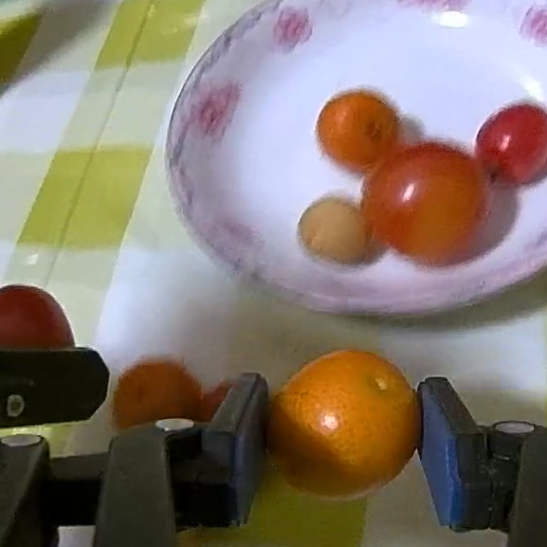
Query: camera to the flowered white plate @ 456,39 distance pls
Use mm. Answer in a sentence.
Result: The z-distance from the camera to the flowered white plate @ 456,39 is 304 millimeters.
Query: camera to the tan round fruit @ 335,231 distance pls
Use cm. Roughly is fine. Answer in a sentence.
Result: From the viewpoint of this photo, the tan round fruit @ 335,231 is 24 centimeters away.
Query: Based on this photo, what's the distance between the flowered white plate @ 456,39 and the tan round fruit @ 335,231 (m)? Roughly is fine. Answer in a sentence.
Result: The flowered white plate @ 456,39 and the tan round fruit @ 335,231 are 0.12 meters apart.
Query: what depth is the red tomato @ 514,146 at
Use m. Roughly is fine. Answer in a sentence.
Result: The depth of the red tomato @ 514,146 is 0.25 meters.
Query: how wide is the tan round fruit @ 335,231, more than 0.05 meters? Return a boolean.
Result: false
